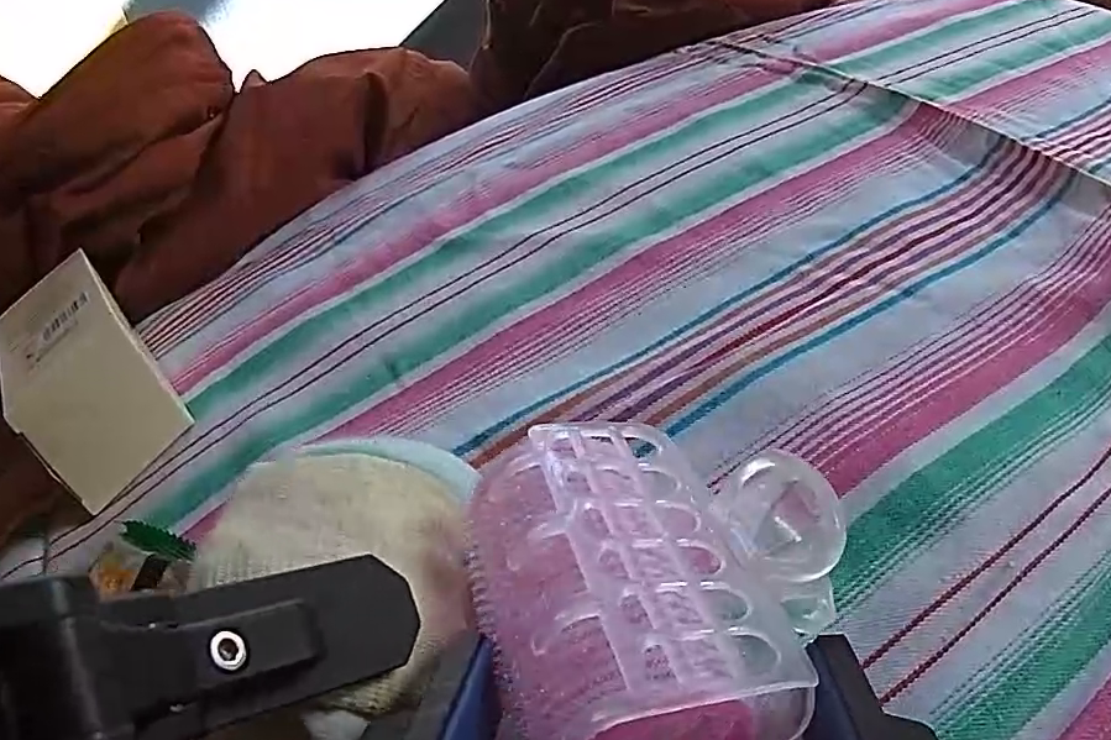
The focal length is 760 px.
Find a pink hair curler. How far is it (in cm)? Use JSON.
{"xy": [640, 633], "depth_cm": 9.7}
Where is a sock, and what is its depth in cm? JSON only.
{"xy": [331, 521], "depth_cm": 12.9}
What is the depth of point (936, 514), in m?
0.137
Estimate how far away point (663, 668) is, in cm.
9.2
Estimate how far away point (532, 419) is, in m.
0.180
